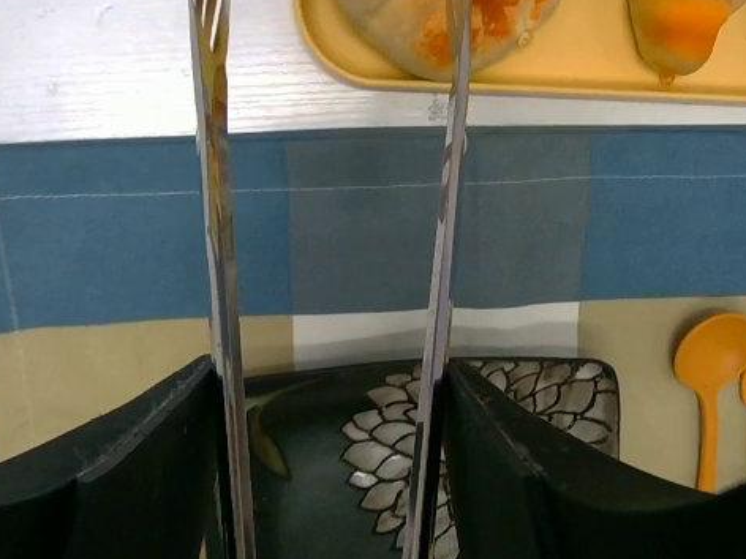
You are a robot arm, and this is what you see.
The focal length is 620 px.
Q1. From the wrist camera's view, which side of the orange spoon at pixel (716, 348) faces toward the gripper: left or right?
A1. left

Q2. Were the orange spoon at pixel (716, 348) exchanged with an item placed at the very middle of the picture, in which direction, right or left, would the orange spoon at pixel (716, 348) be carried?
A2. left

